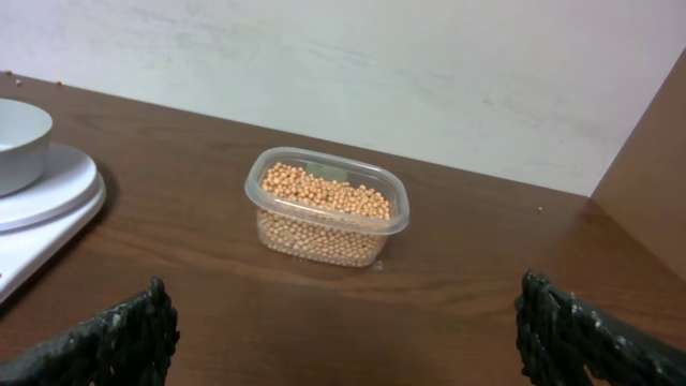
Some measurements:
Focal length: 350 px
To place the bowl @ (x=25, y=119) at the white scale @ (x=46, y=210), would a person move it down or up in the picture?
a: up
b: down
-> b
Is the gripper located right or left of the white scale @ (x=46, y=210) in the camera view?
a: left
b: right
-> b
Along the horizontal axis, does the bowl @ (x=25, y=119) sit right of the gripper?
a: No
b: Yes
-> a
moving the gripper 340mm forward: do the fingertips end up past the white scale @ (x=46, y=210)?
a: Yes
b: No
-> a
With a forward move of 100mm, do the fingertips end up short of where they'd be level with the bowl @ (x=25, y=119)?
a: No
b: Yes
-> b
